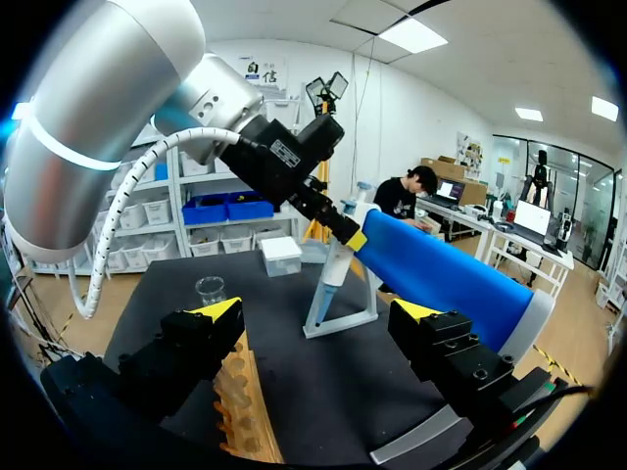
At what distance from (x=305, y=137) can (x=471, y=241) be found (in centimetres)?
356.7

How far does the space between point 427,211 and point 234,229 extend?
270.3 centimetres

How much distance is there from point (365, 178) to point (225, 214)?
1.840 m

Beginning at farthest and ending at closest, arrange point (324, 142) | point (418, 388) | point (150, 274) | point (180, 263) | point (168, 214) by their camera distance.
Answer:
point (168, 214)
point (180, 263)
point (150, 274)
point (418, 388)
point (324, 142)

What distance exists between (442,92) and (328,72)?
90.56 inches

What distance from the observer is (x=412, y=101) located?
254.1cm

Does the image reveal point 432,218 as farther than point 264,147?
Yes

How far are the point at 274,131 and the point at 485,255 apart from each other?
3284mm

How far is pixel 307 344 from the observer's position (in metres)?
0.355

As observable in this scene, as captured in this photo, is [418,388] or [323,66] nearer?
[418,388]

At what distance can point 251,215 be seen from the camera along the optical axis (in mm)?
1754

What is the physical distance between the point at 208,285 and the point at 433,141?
371.5cm

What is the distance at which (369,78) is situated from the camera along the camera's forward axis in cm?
222.2

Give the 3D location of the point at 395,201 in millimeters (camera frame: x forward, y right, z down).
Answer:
(1463, 580, -204)

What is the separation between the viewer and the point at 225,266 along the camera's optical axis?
60.9 cm

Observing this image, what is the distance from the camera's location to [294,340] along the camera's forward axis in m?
0.363

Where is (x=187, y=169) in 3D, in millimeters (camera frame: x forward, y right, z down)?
(1511, -1145, -517)

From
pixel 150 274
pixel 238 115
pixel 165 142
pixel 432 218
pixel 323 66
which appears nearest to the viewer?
pixel 165 142

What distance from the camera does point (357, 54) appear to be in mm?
2032

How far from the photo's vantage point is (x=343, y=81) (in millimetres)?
1460

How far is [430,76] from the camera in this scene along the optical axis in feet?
7.517

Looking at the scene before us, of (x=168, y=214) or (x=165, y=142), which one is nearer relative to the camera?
(x=165, y=142)

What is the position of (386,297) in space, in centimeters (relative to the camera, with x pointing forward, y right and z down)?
(161.0, 58.0, 57.9)
